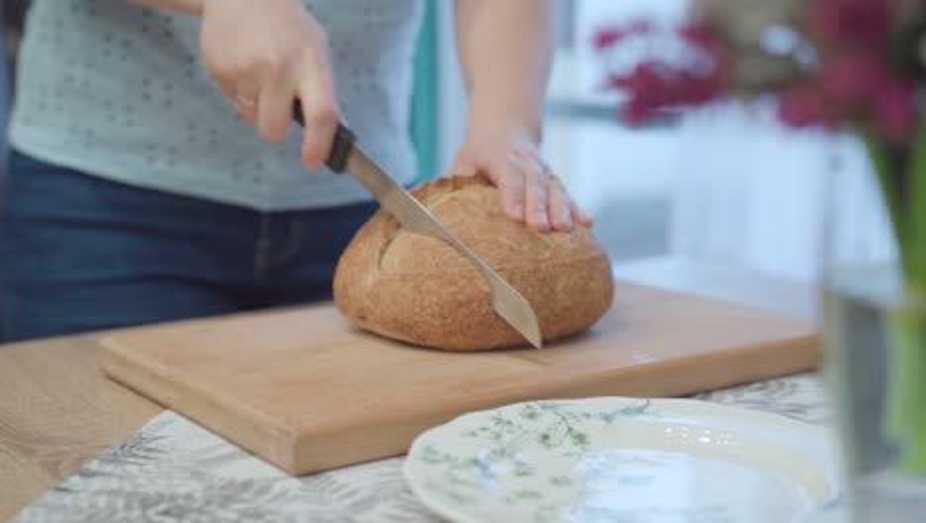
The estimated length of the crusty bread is 0.2 m.
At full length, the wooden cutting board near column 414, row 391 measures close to 0.5 m.
